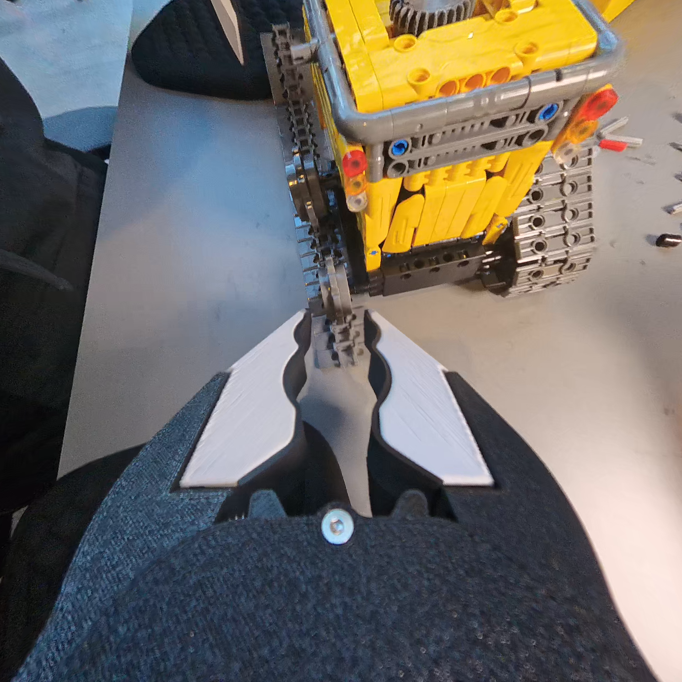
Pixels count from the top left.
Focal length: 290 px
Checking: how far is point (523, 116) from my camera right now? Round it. roughly 9 cm
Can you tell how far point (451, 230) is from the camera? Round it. roughly 14 cm
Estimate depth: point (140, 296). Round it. roughly 21 cm
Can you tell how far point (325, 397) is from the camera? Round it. roughly 18 cm
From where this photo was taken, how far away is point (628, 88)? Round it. roughly 22 cm
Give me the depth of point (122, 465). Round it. roughly 16 cm
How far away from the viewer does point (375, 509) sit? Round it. roughly 15 cm
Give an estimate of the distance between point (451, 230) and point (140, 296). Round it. roughly 22 cm
